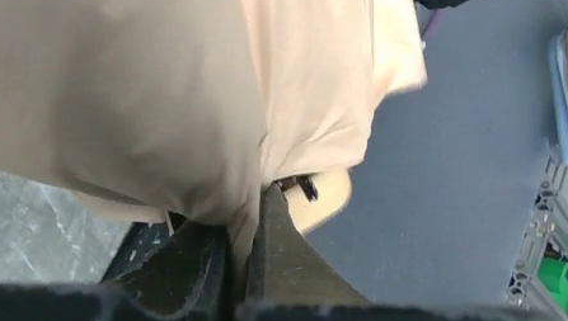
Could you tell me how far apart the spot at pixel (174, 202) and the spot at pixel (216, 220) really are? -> ~1.4 cm
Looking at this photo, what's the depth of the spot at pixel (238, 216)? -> ~11.2 cm
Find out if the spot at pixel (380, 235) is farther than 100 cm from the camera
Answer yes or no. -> no
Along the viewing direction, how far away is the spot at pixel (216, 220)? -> ~11.0 cm
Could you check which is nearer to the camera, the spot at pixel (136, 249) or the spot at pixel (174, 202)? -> the spot at pixel (174, 202)
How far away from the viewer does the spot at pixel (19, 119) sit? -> ~12.4 cm
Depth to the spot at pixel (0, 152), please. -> ~12.8 cm
